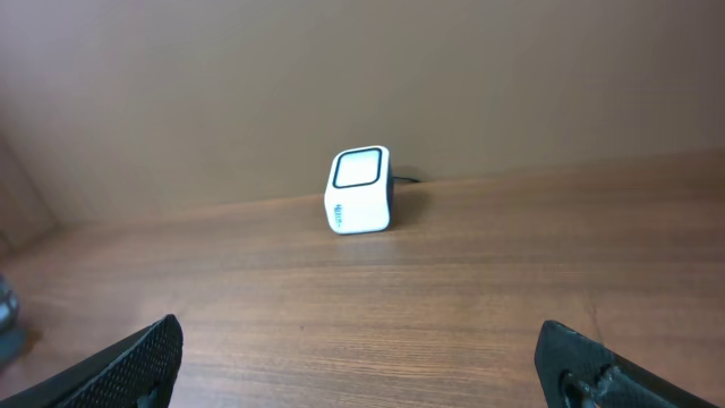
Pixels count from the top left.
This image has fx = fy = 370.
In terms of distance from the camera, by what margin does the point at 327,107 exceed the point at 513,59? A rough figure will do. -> approximately 4 inches
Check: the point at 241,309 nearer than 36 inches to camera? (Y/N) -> Y
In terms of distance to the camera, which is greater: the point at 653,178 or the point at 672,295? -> the point at 653,178
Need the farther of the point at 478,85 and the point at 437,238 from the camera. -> the point at 478,85
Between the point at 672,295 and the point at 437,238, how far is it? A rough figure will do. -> approximately 9 inches
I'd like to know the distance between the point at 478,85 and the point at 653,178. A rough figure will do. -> approximately 10 inches
